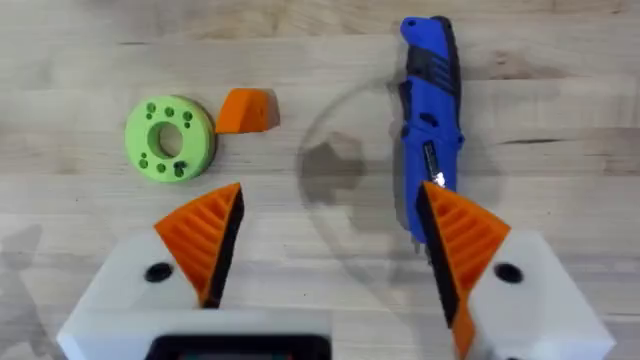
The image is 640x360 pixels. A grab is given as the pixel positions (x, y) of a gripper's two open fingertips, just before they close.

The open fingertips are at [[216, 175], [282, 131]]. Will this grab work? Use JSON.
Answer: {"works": false, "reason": "slips"}

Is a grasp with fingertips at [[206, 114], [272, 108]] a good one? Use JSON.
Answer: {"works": true}

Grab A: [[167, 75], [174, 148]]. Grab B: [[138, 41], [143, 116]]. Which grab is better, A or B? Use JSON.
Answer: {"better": "A", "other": "finger_hits_object"}

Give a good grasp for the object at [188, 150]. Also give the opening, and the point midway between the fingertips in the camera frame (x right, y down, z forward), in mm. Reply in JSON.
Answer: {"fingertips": [[166, 87], [173, 136]], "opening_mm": 50, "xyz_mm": [-159, -64, 376]}

